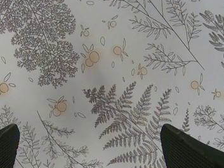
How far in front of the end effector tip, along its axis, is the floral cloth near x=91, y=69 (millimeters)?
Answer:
It's 102 mm.
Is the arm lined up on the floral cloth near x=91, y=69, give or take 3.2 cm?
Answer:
No.
